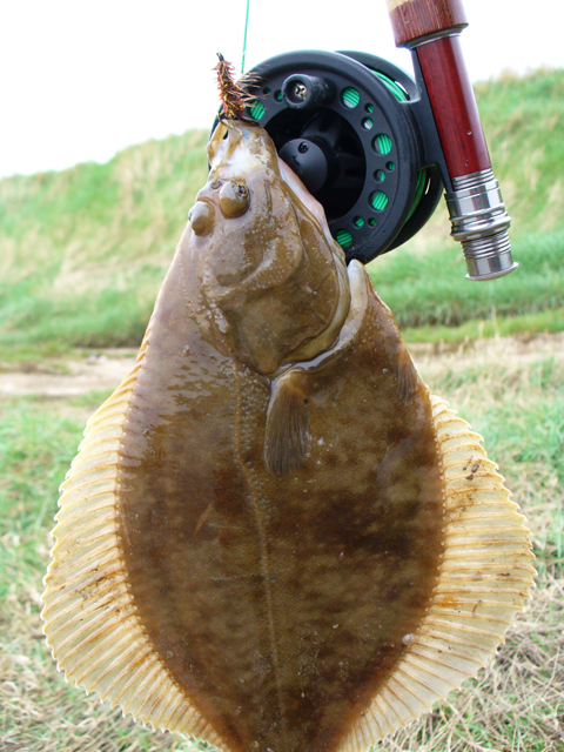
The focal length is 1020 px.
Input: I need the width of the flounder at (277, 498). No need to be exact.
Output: about 18 cm
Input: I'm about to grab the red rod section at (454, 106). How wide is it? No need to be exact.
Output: about 2 cm
